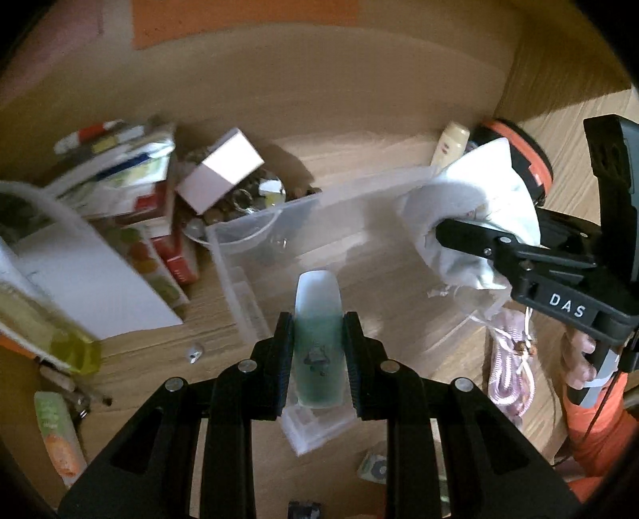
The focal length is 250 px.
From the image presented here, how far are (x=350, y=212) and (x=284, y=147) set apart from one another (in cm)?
11.0

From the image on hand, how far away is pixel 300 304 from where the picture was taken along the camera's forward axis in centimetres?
12.1

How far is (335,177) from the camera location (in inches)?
12.89

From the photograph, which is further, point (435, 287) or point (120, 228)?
point (435, 287)

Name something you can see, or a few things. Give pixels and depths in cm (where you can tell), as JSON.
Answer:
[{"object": "pink cord", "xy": [511, 375]}, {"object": "pouch", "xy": [479, 208], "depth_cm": 11.6}, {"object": "pink-white box", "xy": [220, 172], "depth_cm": 17.6}, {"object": "pale teal bottle", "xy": [318, 319], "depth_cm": 11.3}, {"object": "yellow bottle", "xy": [52, 327]}, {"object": "clear plastic bin", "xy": [240, 276]}]

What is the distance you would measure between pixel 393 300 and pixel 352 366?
0.163m

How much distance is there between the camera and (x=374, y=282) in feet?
0.801

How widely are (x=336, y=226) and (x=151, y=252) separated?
0.178 metres

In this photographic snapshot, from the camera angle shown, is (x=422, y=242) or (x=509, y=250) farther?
(x=422, y=242)

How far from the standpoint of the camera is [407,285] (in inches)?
9.61

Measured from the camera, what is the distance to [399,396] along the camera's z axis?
0.197 ft

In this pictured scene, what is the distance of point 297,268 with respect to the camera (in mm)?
246

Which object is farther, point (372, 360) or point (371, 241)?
point (371, 241)

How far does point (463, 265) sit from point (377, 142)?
0.235m

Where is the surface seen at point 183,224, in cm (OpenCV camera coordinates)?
(-12.0, -3.0, 19.2)

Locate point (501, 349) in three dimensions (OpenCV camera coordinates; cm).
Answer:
(17.3, 8.7, 17.3)

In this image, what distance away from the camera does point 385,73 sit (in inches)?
8.59

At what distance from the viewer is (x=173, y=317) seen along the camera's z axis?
0.191 meters
